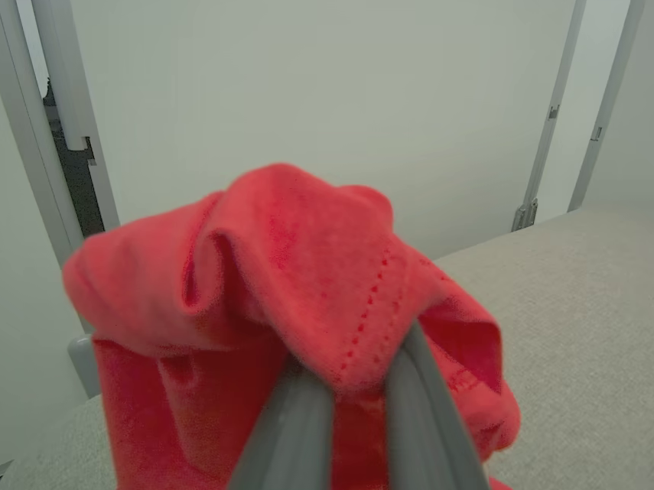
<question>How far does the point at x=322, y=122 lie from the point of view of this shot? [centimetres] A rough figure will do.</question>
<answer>57 centimetres</answer>
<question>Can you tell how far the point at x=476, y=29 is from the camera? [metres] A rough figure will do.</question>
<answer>0.65 metres</answer>
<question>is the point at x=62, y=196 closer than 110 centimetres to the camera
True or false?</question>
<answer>true</answer>
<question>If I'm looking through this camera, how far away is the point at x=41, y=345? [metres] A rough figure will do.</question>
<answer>0.48 metres</answer>
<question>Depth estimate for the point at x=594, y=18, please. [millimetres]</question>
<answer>813 millimetres</answer>
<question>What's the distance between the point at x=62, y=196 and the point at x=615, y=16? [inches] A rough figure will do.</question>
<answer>48 inches</answer>
